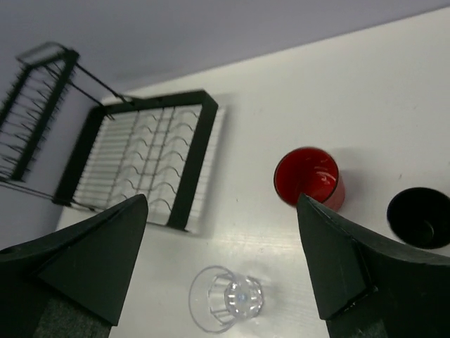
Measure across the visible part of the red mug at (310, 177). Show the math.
Actual size ≈ 9.1 cm
Edge pixels: (274, 173), (342, 181)
Apparent size = √((342 − 274)² + (181 − 173)²) = 68 px
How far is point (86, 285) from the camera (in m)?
0.088
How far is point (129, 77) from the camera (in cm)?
75.9
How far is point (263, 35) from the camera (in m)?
0.562
